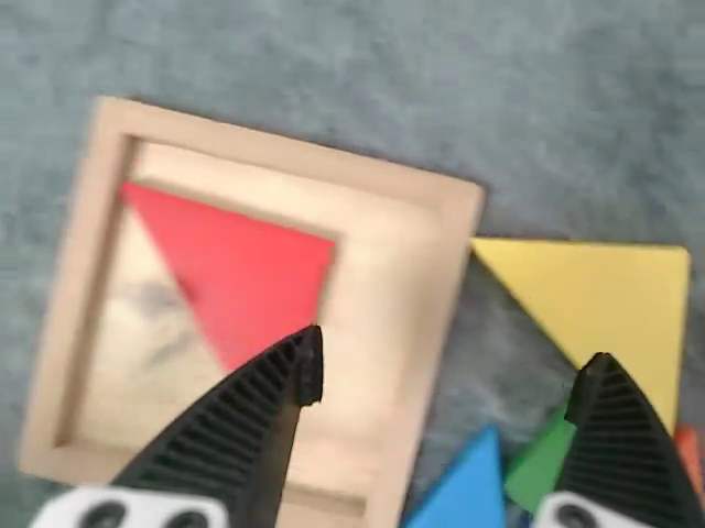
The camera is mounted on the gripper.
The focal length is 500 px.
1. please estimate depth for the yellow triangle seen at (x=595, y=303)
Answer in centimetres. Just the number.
15.4
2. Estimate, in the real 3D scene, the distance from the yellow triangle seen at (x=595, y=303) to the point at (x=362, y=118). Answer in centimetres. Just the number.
9.3
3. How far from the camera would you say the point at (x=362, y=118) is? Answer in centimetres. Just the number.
16.1
